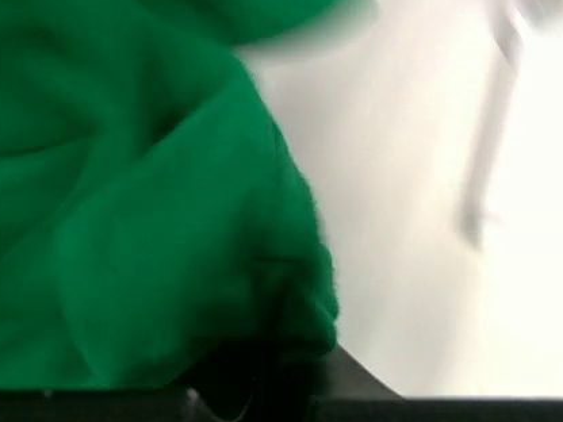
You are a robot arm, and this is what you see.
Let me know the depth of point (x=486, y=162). 38.5 centimeters
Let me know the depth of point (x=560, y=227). 37.3 centimeters
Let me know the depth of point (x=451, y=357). 35.2 centimeters
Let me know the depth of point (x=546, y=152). 39.3 centimeters
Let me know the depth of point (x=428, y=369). 35.0 centimeters
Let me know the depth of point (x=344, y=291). 37.4 centimeters
